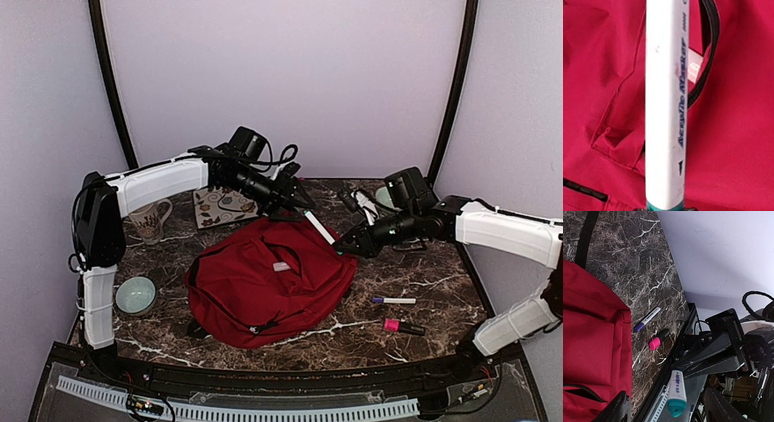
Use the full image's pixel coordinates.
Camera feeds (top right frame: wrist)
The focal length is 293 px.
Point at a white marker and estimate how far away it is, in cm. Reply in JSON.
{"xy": [667, 61], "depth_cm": 8.1}
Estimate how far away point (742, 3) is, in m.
0.276
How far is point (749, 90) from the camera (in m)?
0.232
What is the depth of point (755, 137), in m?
0.211
